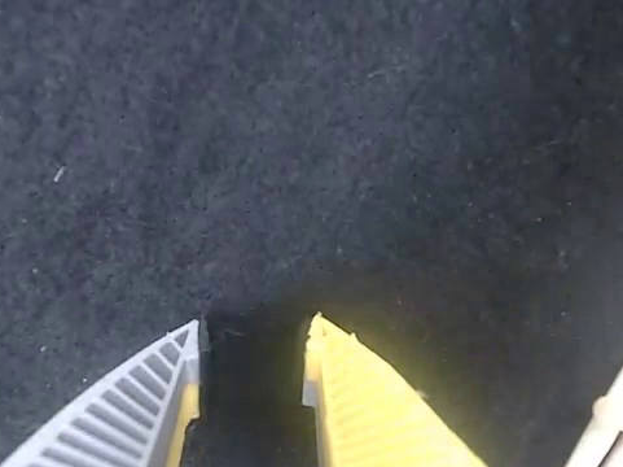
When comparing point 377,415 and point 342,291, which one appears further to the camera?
point 342,291

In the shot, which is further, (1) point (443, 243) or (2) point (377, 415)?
(1) point (443, 243)

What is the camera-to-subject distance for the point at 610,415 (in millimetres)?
133

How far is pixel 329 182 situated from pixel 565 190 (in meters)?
0.046

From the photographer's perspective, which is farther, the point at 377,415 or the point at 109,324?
the point at 109,324

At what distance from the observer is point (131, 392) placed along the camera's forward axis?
9.7 centimetres

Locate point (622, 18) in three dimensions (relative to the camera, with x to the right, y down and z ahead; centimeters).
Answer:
(5.6, -3.9, 11.3)

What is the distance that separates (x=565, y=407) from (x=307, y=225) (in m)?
0.070

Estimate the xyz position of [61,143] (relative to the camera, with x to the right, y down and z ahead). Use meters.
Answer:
(-0.047, -0.017, 0.109)

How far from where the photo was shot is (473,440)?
0.132 meters

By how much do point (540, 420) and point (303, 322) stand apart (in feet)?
0.188

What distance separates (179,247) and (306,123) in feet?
0.113

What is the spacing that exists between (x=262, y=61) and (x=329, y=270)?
1.66 inches

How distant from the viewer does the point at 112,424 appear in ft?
0.292

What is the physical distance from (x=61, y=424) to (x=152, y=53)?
0.066m

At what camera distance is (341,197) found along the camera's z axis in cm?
11.6

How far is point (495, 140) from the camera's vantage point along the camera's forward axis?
11.6cm

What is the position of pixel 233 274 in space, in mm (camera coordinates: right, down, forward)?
(-16, 8, 118)

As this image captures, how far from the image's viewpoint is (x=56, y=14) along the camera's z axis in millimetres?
104

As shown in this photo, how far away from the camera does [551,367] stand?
0.424 ft

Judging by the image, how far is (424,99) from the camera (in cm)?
11.3
